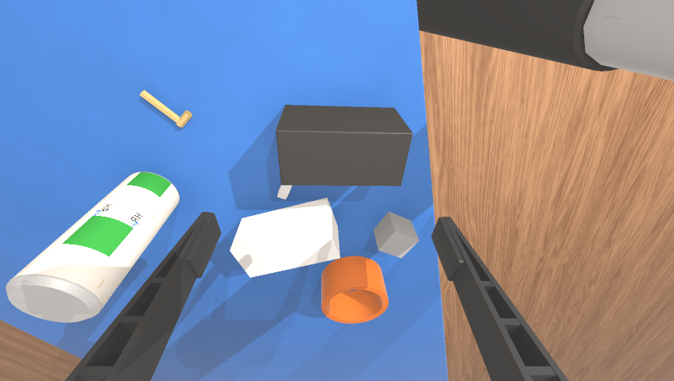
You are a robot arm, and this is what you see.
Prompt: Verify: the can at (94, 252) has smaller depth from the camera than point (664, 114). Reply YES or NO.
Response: YES

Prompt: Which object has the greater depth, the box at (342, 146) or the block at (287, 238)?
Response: the block

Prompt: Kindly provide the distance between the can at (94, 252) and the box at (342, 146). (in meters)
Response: ~0.196m

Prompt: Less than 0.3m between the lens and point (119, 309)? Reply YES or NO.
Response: NO

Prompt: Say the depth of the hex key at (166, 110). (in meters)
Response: ~0.228m

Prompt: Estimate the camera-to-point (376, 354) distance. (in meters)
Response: ~0.549m

